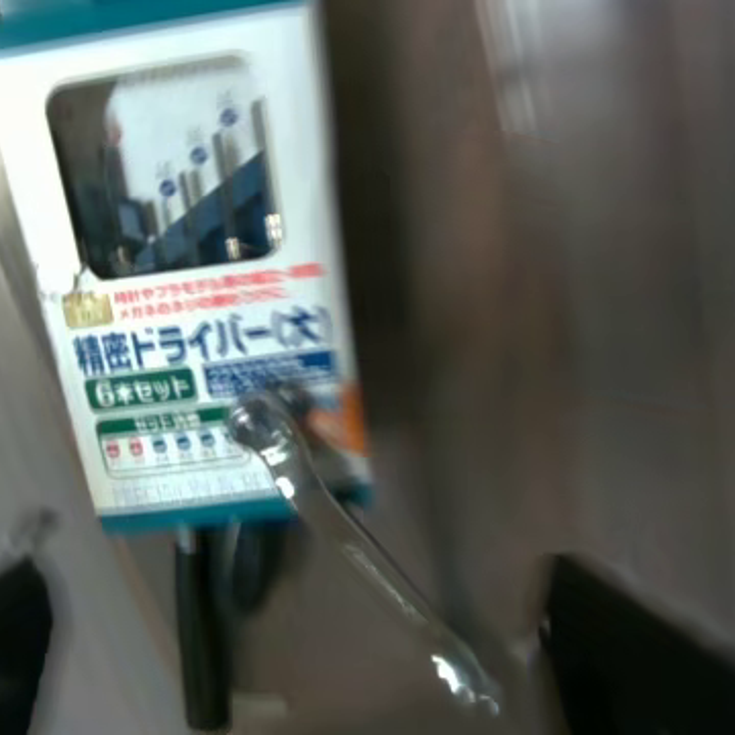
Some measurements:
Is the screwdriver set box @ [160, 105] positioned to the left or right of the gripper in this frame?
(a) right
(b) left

b

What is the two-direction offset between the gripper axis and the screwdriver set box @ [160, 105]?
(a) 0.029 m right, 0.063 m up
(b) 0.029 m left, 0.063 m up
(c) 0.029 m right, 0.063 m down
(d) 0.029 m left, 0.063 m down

b

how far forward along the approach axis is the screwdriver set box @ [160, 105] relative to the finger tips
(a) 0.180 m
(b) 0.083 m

b

